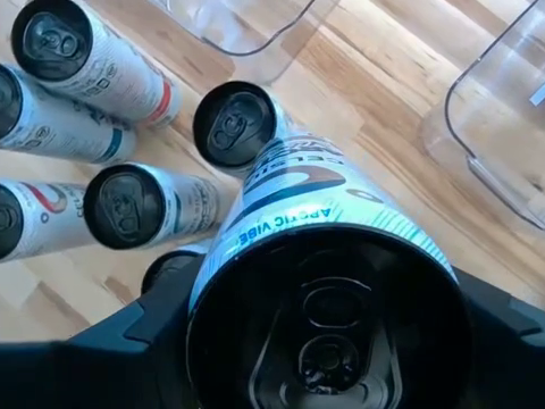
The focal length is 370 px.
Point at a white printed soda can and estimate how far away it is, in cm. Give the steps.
Pixel: (328, 283)
Opposite edges: (200, 271), (452, 271)
Size in the image = 452 − 200 = 252 px
Actual size ≈ 4.7 cm
Depth = focal length × actual size / size in the image = 370 × 4.7 / 252 = 6.9 cm
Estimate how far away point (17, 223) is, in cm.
23.4
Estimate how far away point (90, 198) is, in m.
0.228
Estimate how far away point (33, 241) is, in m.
0.243
